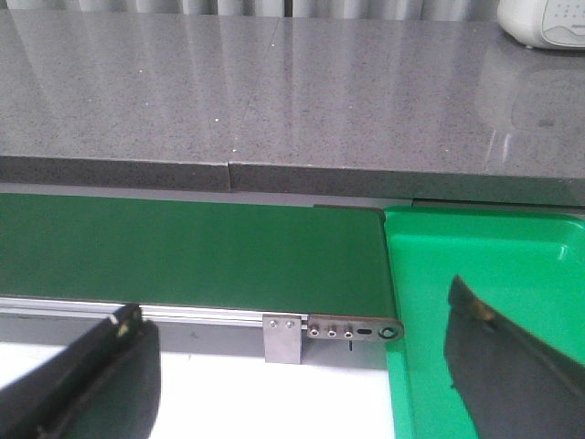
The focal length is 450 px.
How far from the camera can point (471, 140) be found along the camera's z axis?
57.3cm

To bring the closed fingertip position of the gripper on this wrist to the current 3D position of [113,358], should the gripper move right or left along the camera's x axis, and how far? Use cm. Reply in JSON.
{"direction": "left", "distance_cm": 3.9}

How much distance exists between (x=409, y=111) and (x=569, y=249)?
26.9 centimetres

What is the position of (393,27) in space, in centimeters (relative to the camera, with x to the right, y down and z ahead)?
(22.3, -38.9, 97.5)

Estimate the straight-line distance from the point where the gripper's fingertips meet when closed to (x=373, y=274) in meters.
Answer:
0.315

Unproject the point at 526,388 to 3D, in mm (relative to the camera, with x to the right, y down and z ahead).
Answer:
(42, 31, 79)

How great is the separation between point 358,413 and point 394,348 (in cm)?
6.3

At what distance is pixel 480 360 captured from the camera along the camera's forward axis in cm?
9.7

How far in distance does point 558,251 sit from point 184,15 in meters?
0.903

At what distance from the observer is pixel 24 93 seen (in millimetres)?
682

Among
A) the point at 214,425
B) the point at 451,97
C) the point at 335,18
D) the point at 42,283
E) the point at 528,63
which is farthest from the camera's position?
the point at 335,18

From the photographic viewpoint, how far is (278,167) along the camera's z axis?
52.8 centimetres

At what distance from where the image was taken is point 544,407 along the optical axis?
7.4cm

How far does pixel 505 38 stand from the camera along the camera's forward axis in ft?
2.983

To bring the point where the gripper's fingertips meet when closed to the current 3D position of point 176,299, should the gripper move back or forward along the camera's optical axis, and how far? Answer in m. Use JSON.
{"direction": "forward", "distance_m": 0.280}

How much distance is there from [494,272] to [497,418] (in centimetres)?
47.5

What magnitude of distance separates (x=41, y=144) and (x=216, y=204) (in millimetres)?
244

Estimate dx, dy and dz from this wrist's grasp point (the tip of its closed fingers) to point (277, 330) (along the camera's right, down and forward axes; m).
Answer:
(-0.014, 0.075, 0.278)

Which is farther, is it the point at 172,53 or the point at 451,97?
the point at 172,53

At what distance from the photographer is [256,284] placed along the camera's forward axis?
41.1 centimetres

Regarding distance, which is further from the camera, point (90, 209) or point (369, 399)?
point (90, 209)

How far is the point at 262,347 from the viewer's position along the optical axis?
1.444 feet

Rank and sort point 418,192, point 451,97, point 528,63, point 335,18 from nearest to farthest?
point 418,192, point 451,97, point 528,63, point 335,18

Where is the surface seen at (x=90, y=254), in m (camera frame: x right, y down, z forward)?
(-0.194, 0.044, 0.440)

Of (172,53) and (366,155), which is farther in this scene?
(172,53)

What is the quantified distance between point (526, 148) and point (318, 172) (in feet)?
0.850

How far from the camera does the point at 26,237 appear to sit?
18.09 inches
